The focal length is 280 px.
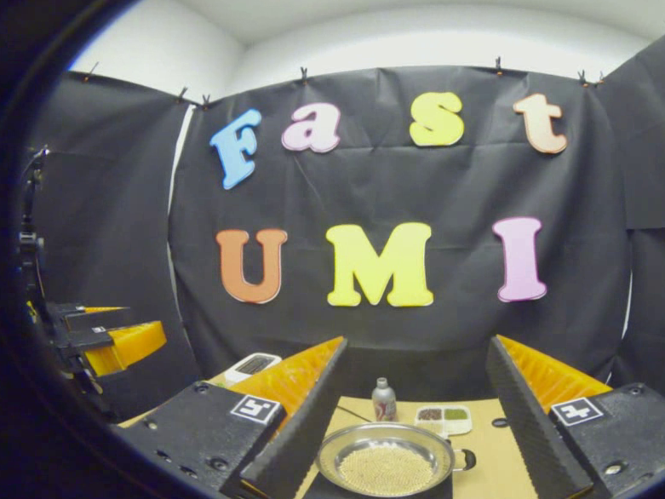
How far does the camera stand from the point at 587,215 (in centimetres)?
62.3

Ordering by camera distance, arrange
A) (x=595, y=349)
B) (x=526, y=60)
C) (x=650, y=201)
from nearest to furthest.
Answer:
(x=650, y=201)
(x=595, y=349)
(x=526, y=60)

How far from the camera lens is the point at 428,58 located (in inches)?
37.58

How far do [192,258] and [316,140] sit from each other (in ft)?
2.592

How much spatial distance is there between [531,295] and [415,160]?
0.662 m

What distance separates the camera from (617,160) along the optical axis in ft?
1.778

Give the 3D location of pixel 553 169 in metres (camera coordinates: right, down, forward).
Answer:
(0.739, -0.319, 0.682)

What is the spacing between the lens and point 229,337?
106.2 cm

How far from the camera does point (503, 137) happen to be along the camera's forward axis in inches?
30.60

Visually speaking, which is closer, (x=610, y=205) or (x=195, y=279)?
(x=610, y=205)

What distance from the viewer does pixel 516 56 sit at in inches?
30.64

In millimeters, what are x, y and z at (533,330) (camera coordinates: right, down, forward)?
(619, 316, 676)

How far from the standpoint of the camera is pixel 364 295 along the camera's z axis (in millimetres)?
904

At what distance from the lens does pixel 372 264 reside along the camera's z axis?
903 mm

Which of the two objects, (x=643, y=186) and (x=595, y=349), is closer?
(x=643, y=186)

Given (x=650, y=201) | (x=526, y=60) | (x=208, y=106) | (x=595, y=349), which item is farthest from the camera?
(x=208, y=106)

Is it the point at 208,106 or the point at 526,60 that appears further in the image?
the point at 208,106

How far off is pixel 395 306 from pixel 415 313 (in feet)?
0.236

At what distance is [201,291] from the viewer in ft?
3.646

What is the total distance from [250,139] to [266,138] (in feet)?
0.298

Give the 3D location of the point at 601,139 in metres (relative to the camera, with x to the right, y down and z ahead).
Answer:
(0.972, -0.492, 0.575)

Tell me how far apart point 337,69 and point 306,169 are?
68.3cm

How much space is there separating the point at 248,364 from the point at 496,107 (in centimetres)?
141.1
